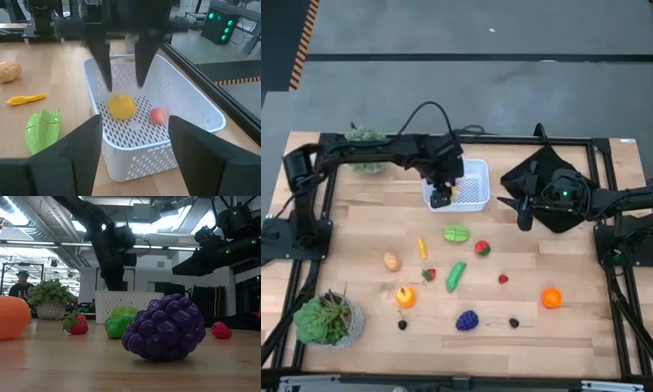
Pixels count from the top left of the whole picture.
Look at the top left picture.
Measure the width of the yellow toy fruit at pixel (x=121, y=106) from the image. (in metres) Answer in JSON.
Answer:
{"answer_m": 0.051}
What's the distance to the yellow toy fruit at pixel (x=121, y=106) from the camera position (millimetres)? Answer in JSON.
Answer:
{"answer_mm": 297}
